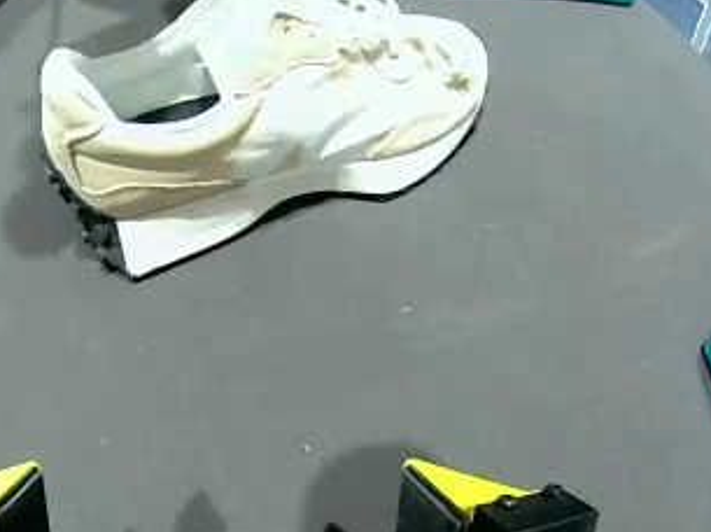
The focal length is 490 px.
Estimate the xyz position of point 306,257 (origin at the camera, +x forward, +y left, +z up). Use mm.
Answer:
(272, 27, 5)

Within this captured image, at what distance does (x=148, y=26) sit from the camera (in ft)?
1.296

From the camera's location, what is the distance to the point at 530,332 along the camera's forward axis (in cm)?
26.1

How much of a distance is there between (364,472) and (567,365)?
126 millimetres

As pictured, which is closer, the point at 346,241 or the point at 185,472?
the point at 185,472

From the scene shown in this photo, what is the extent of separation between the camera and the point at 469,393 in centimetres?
23.9

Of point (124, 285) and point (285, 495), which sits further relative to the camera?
point (124, 285)

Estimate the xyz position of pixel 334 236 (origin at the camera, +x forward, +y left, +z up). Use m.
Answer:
(0.281, 0.012, 0.017)

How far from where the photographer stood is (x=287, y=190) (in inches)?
10.79

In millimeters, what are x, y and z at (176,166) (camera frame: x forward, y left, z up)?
(219, 83, 48)

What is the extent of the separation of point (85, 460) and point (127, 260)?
11.0 centimetres

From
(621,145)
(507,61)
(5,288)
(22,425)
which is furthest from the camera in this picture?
(507,61)

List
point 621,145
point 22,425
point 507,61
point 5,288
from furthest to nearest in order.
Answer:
point 507,61
point 621,145
point 5,288
point 22,425

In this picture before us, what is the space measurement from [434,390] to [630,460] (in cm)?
12.4

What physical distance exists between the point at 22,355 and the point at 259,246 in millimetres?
148

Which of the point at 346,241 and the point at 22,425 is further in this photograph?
the point at 346,241

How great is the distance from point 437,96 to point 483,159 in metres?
0.064

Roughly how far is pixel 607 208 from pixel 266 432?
27.0 centimetres

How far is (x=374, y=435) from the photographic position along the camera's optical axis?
223 millimetres

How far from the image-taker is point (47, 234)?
10.39 inches

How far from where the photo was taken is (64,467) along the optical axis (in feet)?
0.635

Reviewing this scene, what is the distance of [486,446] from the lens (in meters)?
0.226

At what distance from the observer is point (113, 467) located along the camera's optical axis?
0.198 metres
